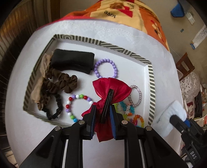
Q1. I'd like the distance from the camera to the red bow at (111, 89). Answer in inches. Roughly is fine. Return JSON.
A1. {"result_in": 5}

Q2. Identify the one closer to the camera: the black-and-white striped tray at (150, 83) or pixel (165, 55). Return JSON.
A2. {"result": "black-and-white striped tray at (150, 83)"}

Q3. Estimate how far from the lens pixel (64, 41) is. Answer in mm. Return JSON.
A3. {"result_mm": 203}

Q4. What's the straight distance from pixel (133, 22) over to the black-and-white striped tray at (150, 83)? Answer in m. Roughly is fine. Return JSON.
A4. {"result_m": 0.28}

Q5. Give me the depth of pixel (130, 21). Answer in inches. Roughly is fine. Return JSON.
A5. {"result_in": 10}

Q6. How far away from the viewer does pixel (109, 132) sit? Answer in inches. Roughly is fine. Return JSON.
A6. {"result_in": 4}

